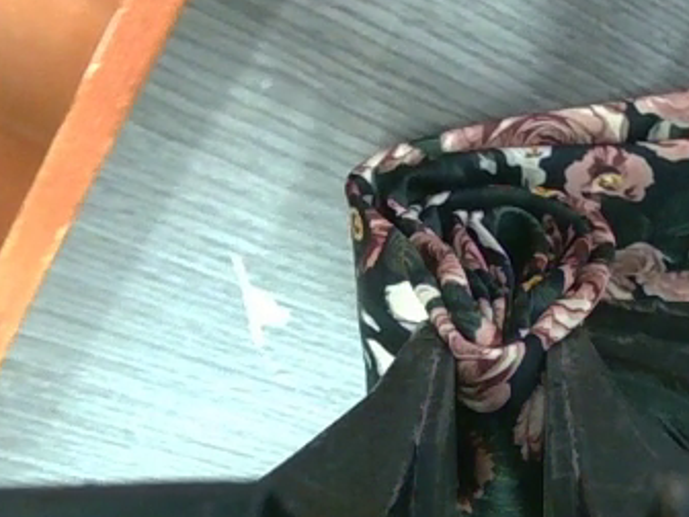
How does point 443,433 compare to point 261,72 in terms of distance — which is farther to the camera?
point 261,72

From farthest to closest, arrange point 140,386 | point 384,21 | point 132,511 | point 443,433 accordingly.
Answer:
point 140,386, point 384,21, point 443,433, point 132,511

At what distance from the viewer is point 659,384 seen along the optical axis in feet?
0.474

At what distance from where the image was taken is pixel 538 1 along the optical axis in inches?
6.55

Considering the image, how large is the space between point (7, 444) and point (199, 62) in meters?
0.107

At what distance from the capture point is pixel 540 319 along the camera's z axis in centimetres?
14.0

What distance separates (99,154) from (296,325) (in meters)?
0.084

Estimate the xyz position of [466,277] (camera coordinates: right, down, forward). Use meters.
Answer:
(0.021, 0.003, 0.147)

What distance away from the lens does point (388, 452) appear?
0.091 m

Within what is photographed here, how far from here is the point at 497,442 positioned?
132mm

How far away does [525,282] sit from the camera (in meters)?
0.150

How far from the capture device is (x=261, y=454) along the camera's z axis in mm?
227

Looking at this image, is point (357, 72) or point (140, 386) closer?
point (357, 72)

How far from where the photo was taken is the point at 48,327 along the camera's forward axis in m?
0.206

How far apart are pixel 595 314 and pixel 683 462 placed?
0.261 ft

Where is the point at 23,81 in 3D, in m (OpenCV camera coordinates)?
(-0.057, -0.032, 0.172)

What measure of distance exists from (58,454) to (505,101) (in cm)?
13.5

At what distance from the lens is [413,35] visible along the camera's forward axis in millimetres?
171

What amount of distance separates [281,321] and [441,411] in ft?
0.342

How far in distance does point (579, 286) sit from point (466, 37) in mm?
55

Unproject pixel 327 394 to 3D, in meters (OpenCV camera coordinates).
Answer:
(-0.003, 0.032, 0.217)

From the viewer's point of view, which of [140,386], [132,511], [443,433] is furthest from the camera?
[140,386]
